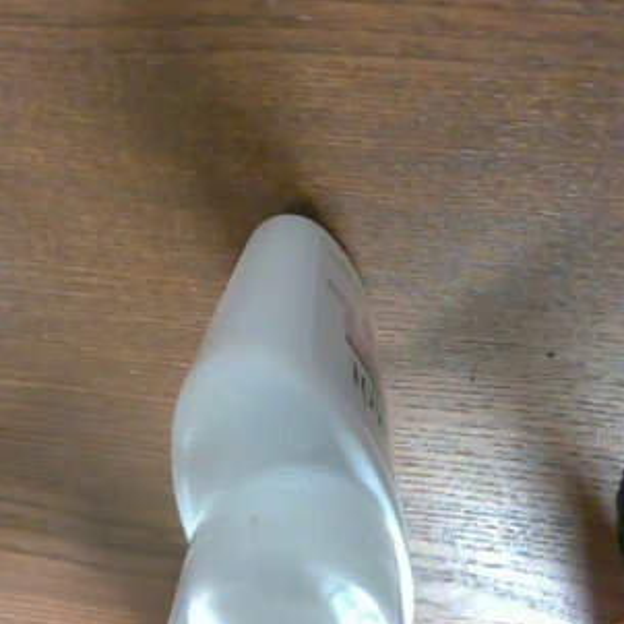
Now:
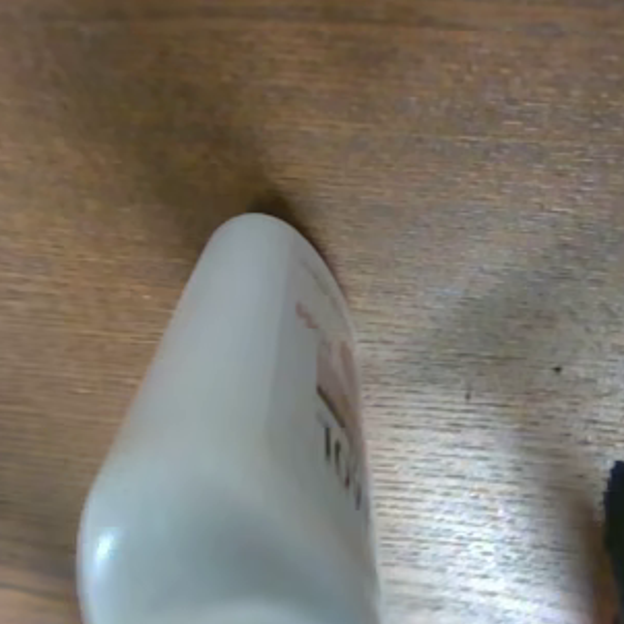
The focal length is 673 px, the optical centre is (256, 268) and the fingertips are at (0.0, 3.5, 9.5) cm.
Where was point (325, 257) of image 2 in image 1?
[348, 254]
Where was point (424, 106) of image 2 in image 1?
[432, 125]
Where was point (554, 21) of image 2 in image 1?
[540, 55]
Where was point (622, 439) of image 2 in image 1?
[610, 419]
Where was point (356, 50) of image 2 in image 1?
[375, 79]
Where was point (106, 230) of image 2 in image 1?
[161, 230]
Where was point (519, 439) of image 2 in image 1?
[518, 418]
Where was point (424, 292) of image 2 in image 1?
[433, 285]
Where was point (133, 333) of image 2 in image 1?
[182, 321]
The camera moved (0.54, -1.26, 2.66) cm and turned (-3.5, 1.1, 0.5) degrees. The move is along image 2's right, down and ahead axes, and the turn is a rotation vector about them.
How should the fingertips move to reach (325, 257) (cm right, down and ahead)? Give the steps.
In image 1: (348, 254)
Lens distortion: small
Without the rotation = (348, 254) rotated by (3.5, -1.1, -0.5) degrees = (335, 212)
Shift in y = 212 − 257 = -45 px
Pixels from centre = 212 − 268 = -56 px
Depth = (focal length × move down − pixels from centre × move ahead) ÷ shift = (673 × (-1.26) − (-56) × 2.66) ÷ (-45) = (-847.98 − (-148.96)) ÷ (-45) = -699.02 ÷ (-45) = 15.5 cm
Right of the camera = (x − centre x) × depth ÷ focal length = (325 − 256) × 15.5 ÷ 673 = 1.6 cm
Down from the camera = (y − centre y) × depth ÷ focal length = (257 − 268) × 15.5 ÷ 673 = -0.3 cm
Offset = (right, down, depth) − fingertips = (1.6, -0.3, 15.5) − (0.0, 3.5, 9.5) = (1.6, -3.8, 6.0) cm
Between the fingers? no
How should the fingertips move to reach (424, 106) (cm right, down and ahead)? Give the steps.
In image 1: (432, 125)
Lens distortion: small
Without the rotation = (432, 125) rotated by (3.5, -1.1, -0.5) degrees = (419, 81)
Shift in y = 81 − 106 = -25 px
Pixels from centre = 81 − 268 = -187 px
Depth = (focal length × move down − pixels from centre × move ahead) ÷ shift = (673 × (-1.26) − (-187) × 2.66) ÷ (-25) = (-847.98 − (-497.42)) ÷ (-25) = -350.56 ÷ (-25) = 14.0 cm
Right of the camera = (x − centre x) × depth ÷ focal length = (424 − 256) × 14.0 ÷ 673 = 3.5 cm
Down from the camera = (y − centre y) × depth ÷ focal length = (106 − 268) × 14.0 ÷ 673 = -3.4 cm
Offset = (right, down, depth) − fingertips = (3.5, -3.4, 14.0) − (0.0, 3.5, 9.5) = (3.5, -6.9, 4.5) cm
Between the fingers? no
